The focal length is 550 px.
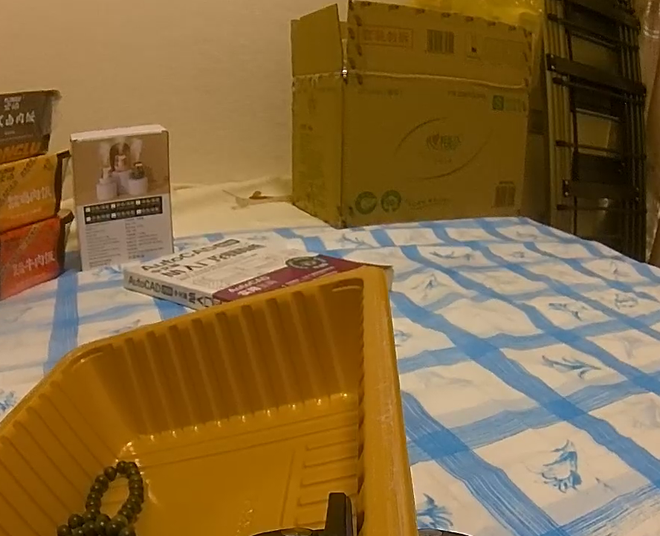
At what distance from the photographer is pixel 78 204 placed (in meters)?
0.691

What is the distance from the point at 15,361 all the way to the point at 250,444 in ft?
0.940

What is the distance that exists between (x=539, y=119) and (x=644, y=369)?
1.213m

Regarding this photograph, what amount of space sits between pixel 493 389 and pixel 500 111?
2.477 feet

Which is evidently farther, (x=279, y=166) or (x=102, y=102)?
(x=279, y=166)

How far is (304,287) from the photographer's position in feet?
1.058

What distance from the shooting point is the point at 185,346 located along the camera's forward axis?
13.10 inches

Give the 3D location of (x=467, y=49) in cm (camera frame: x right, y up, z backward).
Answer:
(24.3, 41.2, -95.3)

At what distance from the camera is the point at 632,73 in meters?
1.633

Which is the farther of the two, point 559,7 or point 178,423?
point 559,7

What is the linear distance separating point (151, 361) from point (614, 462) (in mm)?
306

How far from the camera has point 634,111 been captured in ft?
5.406

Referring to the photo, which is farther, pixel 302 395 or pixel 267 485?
pixel 302 395

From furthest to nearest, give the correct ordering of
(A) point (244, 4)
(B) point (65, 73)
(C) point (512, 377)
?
(A) point (244, 4) > (B) point (65, 73) > (C) point (512, 377)

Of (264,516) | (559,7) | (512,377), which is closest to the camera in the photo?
(264,516)

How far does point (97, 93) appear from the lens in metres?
1.202

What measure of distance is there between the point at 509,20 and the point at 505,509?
4.218ft

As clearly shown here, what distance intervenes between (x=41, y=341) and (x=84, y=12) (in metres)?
0.993

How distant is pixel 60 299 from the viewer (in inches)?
23.85

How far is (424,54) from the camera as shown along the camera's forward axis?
0.927 metres

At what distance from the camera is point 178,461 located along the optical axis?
0.305 m

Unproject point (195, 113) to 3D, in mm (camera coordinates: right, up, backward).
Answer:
(-326, 388, -1308)

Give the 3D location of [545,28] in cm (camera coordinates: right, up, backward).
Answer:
(57.0, 68.5, -135.6)
